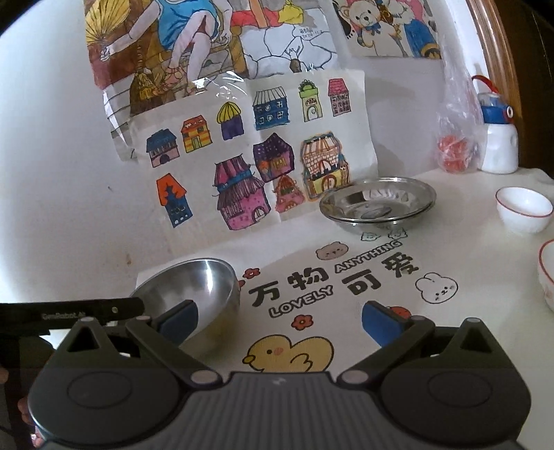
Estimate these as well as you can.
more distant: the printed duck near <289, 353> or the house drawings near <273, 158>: The house drawings.
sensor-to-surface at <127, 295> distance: 395 millimeters.
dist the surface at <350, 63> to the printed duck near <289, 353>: 423 millimeters.
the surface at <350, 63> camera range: 336 millimeters.
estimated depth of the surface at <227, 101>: 320 millimeters.
